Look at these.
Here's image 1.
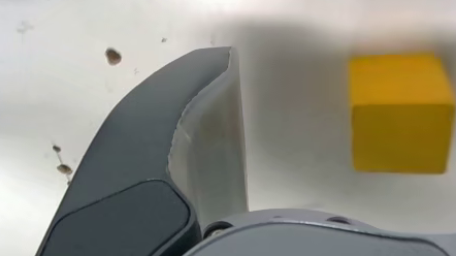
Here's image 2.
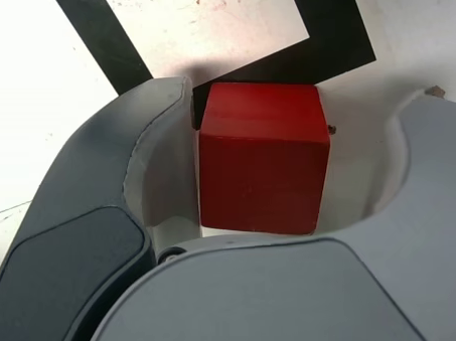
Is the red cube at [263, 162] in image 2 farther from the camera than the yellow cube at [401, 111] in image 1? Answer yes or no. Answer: No
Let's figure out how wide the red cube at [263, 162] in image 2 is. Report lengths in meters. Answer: 0.038
